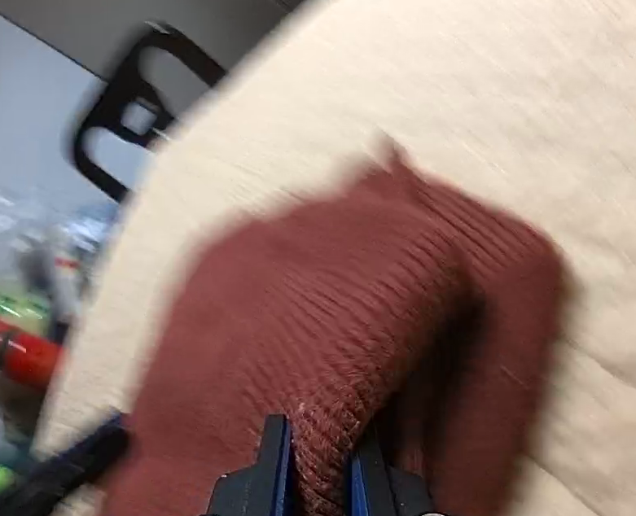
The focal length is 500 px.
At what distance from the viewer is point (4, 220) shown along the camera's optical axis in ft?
2.03

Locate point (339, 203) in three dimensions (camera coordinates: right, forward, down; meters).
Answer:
(0.008, 0.180, -0.019)

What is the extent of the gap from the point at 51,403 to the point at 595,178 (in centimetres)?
63.3

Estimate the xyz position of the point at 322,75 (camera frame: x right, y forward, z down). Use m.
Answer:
(0.004, 0.395, -0.151)

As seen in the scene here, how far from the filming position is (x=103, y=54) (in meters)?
1.25

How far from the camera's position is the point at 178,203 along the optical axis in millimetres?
524

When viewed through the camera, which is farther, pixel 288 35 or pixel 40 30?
pixel 40 30

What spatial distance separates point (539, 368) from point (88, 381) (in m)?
0.46

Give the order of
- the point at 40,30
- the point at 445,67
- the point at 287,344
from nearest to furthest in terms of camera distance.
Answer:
the point at 287,344 → the point at 445,67 → the point at 40,30

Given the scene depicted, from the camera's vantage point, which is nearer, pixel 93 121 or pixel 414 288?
pixel 414 288

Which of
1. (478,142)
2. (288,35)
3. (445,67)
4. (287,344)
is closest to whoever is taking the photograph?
(287,344)

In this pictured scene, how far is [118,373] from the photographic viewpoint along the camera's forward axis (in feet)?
1.32

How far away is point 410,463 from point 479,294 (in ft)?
0.18

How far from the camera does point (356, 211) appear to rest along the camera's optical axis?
16.7 cm

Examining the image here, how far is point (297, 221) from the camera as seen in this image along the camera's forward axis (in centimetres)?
19.3

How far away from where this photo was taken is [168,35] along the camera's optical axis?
83.1cm

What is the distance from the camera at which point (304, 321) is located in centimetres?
14.1

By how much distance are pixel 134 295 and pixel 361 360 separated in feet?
1.34

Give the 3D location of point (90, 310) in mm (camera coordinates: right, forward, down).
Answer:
(-300, 615, 65)

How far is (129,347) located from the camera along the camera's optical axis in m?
0.41

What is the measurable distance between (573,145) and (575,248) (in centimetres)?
4.4

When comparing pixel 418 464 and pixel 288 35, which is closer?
pixel 418 464

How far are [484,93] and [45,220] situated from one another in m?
0.68
